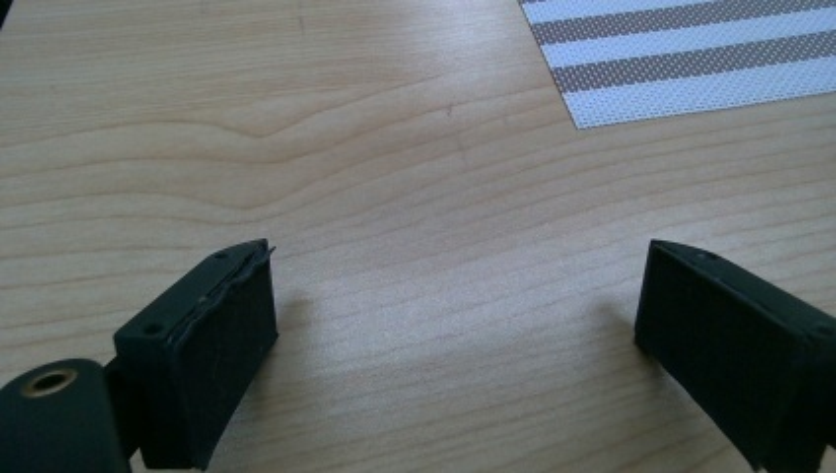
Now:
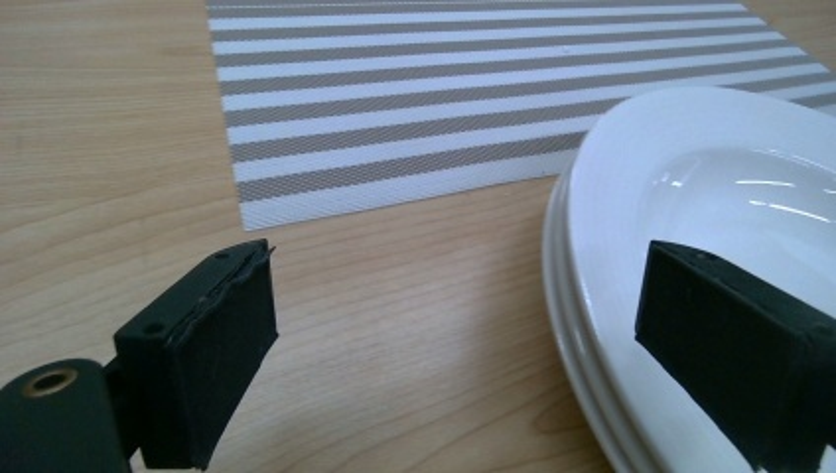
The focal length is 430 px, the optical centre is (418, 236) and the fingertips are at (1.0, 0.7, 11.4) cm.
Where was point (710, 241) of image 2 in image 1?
out of view
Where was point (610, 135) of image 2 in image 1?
out of view
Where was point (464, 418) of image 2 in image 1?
out of view
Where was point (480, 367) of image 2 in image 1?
out of view
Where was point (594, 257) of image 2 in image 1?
out of view
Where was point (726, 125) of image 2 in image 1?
out of view
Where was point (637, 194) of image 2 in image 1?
out of view
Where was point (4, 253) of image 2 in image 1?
[312, 141]
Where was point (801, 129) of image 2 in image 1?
out of view
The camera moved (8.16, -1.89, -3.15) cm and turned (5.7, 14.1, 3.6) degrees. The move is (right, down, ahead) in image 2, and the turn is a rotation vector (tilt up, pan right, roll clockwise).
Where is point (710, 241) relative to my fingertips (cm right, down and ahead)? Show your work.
Match in image 1: out of view, so can't triangulate
Estimated depth ≈ 17.8 cm
Right of the camera ≈ 12.3 cm
Down from the camera ≈ 0.2 cm
Offset = (right, down, depth) - fingertips = (12.3, 0.2, 17.8) - (1.0, 0.7, 11.4) = (11.3, -0.5, 6.4) cm
If I closed now, would that point be between the fingertips? no
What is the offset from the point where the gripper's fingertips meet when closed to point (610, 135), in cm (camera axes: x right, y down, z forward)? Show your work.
Match in image 1: out of view, so can't triangulate
Estimated depth ≈ 16.0 cm
Right of the camera = (x - centre x) × depth / focal length = (610 - 418) × 16.0 / 430 = 7.1 cm
Down from the camera = (y - centre y) × depth / focal length = (135 - 236) × 16.0 / 430 = -3.8 cm
Offset = (right, down, depth) - fingertips = (7.1, -3.8, 16.0) - (1.0, 0.7, 11.4) = (6.1, -4.5, 4.6) cm
If I closed now, would that point be between the fingertips? no
